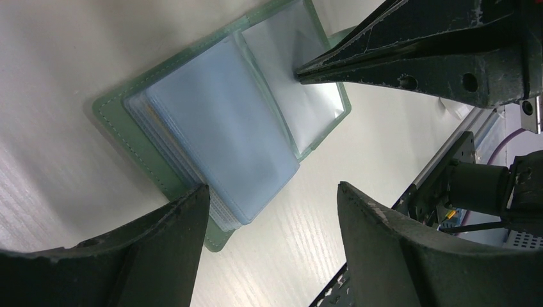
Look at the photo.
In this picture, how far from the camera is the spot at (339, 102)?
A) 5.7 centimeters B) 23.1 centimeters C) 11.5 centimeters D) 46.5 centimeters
B)

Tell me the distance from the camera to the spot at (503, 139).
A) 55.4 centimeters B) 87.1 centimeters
A)

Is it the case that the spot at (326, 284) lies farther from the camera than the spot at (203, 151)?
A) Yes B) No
A)

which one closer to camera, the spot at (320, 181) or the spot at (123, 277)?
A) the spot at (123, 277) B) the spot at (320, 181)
A)

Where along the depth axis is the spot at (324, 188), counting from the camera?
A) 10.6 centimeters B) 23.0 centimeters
B)

